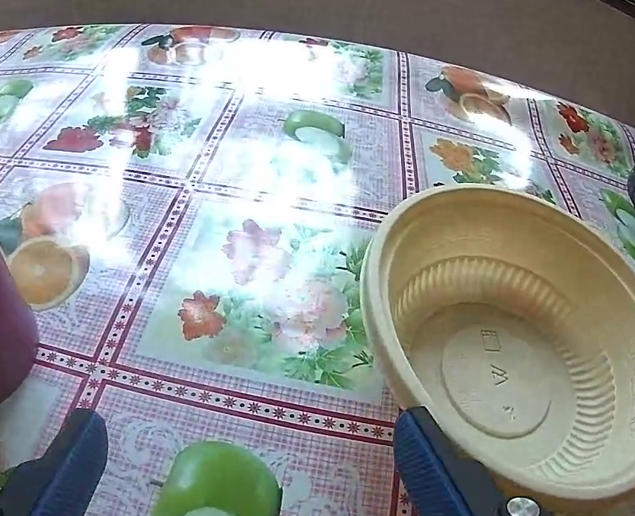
Which one is closer to the lens, pixel 43,498 or pixel 33,215, in this image? pixel 43,498
Pixel 225,511 — depth? 0.137 metres
Report the depth value at pixel 433,510. 0.085 metres
Depth comparison between pixel 88,263 and pixel 45,46: which is farther? pixel 45,46
